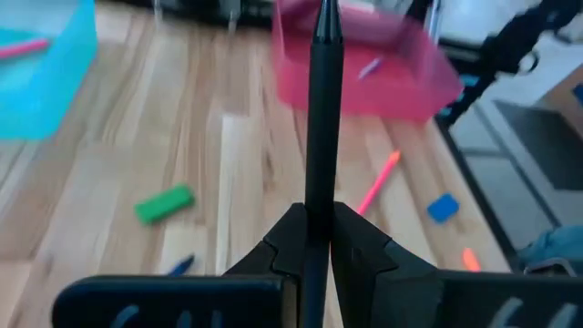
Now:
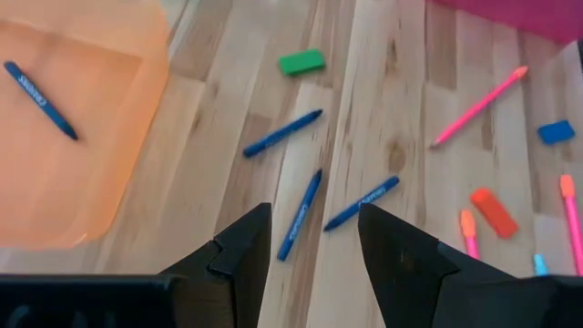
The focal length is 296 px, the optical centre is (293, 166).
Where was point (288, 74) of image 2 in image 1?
[149, 220]
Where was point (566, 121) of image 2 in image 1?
[448, 195]
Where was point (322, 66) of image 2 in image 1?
[191, 200]
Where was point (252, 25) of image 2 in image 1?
[102, 172]
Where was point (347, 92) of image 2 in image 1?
[223, 224]
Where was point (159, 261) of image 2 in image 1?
out of view
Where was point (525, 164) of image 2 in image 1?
[427, 249]
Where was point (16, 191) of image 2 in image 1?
out of view
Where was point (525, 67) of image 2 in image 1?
[398, 151]
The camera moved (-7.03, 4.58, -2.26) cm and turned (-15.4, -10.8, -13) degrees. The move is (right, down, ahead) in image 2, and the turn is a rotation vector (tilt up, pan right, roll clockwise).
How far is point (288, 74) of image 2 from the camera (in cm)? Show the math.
Same point in image 1: (149, 220)
Lens distortion: small
Without the rotation = (149, 220) rotated by (15.4, 10.8, 13) degrees = (214, 114)
Disparity in x = 214 - 288 = -74 px
Pixels from centre = 214 - 293 = -79 px
Depth = (focal length * move right - pixels from centre * move ahead) / disparity = (296 * (-7.03) - (-79) * (-2.26)) / (-74) = (-2080.88 - 178.54) / (-74) = -2259.42 / (-74) = 30.5 cm
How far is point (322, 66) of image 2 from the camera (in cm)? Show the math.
Same point in image 1: (191, 200)
Lens distortion: small
Without the rotation = (191, 200) rotated by (15.4, 10.8, 13) degrees = (253, 104)
Disparity in x = 253 - 322 = -69 px
Pixels from centre = 253 - 293 = -40 px
Depth = (focal length * move right - pixels from centre * move ahead) / disparity = (296 * (-7.03) - (-40) * (-2.26)) / (-69) = (-2080.88 - 90.4) / (-69) = -2171.28 / (-69) = 31.5 cm
